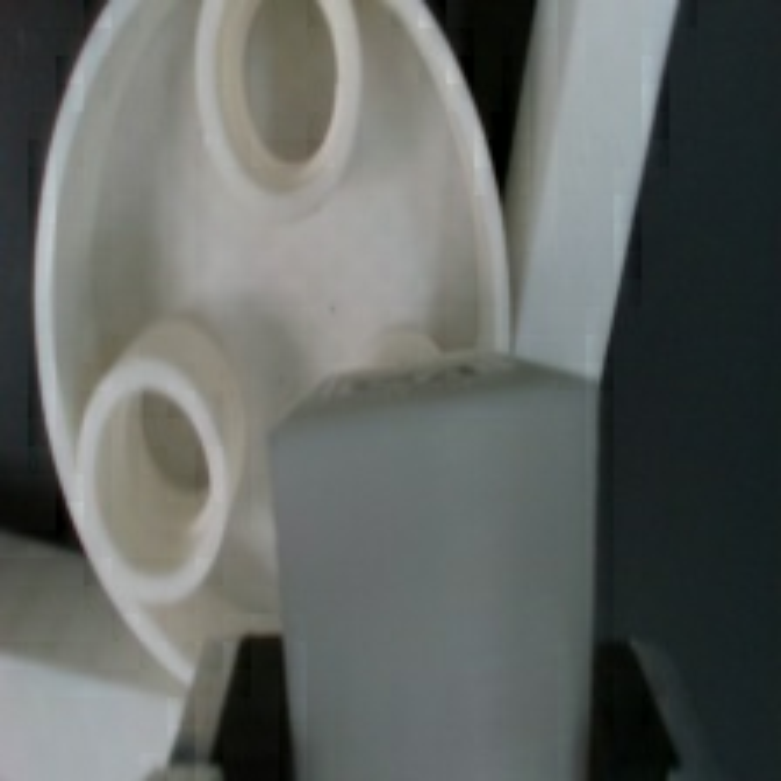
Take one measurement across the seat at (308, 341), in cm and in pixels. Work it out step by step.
Actual size ~ 10.3 cm
Endpoints: (36, 341), (507, 341)
Size in the image = 507 - 36 = 471 px
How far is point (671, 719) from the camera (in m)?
0.073
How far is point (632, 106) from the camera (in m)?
0.117
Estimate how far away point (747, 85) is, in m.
0.148
